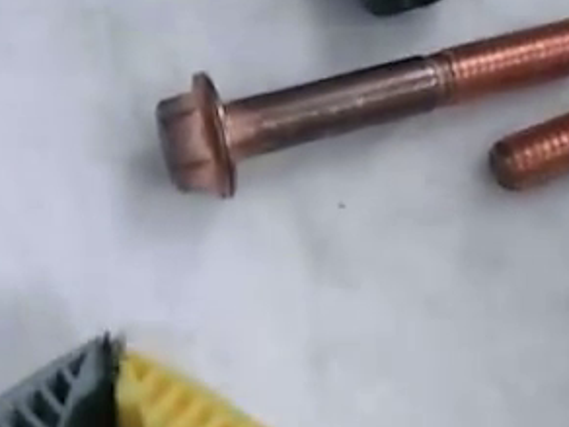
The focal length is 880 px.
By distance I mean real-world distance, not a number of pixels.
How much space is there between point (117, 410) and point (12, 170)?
0.056 meters

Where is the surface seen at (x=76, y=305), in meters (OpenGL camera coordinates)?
(-0.035, -0.016, -0.146)

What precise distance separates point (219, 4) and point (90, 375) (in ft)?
0.245

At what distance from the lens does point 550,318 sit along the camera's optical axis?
0.151m

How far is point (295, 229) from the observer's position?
151 mm

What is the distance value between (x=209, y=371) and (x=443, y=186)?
1.99 inches

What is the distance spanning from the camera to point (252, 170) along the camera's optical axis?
152 mm

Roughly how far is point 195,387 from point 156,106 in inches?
2.31

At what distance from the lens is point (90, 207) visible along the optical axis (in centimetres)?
14.9

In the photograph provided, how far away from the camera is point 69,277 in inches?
5.77

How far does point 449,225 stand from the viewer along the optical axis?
0.153 meters

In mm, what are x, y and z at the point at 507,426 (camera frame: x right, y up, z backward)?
(36, -34, -147)

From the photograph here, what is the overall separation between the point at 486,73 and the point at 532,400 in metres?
0.054

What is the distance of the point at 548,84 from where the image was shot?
158 mm

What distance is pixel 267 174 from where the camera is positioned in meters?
0.152

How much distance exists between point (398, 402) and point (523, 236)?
0.114ft

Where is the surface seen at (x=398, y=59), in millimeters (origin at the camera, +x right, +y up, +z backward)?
(20, 27, -157)

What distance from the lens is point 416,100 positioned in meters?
0.147
